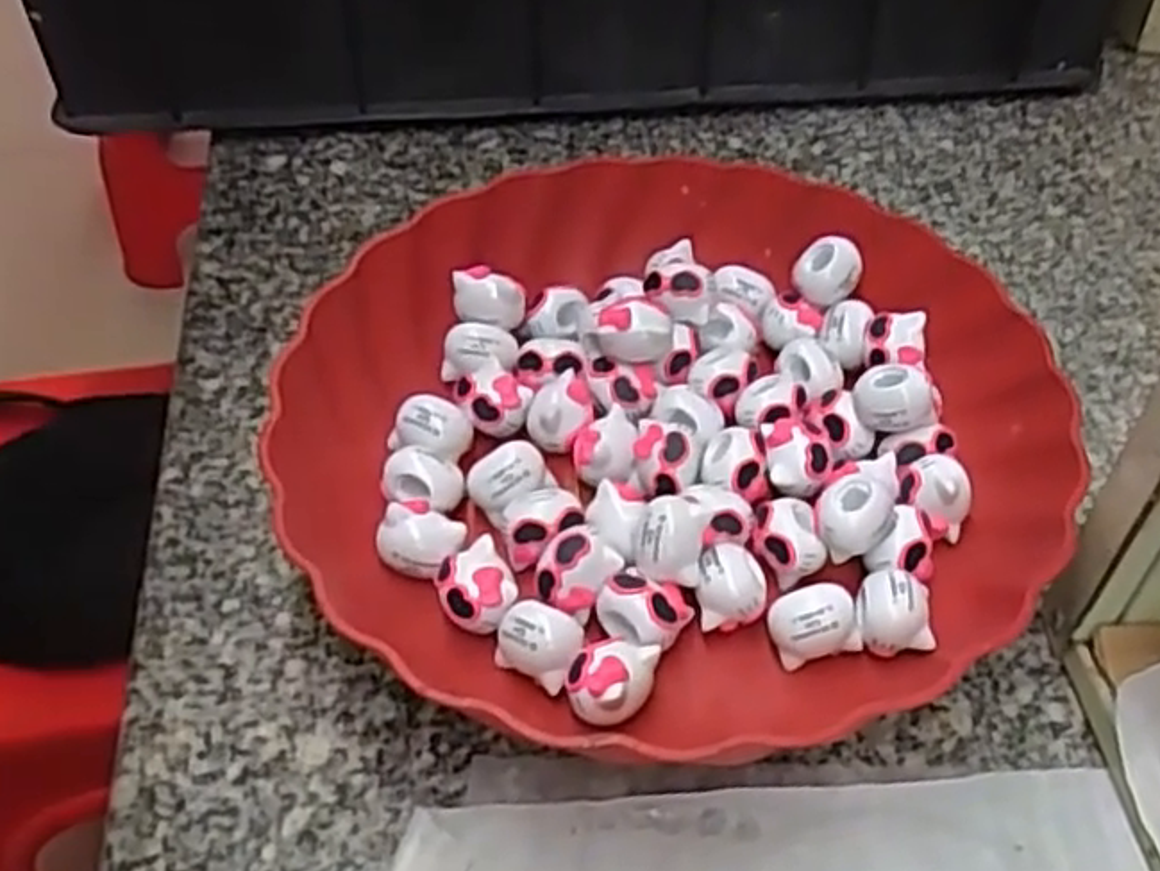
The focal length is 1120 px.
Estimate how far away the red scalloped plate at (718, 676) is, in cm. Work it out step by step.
Edge pixels: (263, 457), (1087, 457)
Real size ≈ 27.2 cm
Size in the image = 1087 - 263 = 824 px
Depth = focal length · real size / size in the image = 1120 · 27.2 / 824 = 37.0 cm
